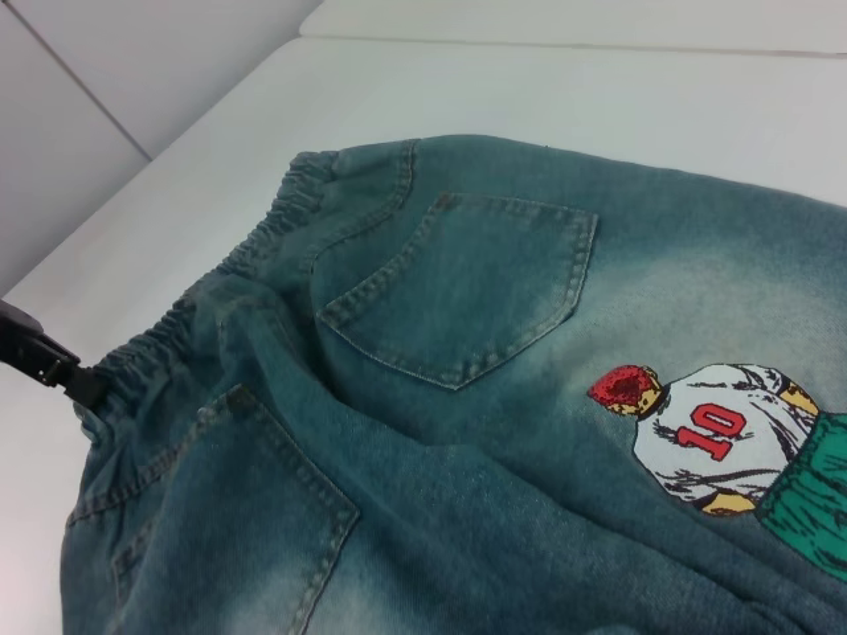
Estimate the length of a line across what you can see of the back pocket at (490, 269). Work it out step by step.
Actual span ≈ 12.1 cm
Edge pixels: (390, 365), (557, 206)
Span in pixels = sqrt((557 - 390)^2 + (365 - 206)^2) = 231 px
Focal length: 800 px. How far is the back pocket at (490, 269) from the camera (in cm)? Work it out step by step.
Distance = focal length * actual span / span in pixels = 800 * 12.1 / 231 = 41.9 cm
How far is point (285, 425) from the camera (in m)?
0.41
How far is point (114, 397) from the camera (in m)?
0.50
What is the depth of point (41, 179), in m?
0.76
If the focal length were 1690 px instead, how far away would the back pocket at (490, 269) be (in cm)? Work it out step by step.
Distance = focal length * actual span / span in pixels = 1690 * 12.1 / 231 = 88.5 cm
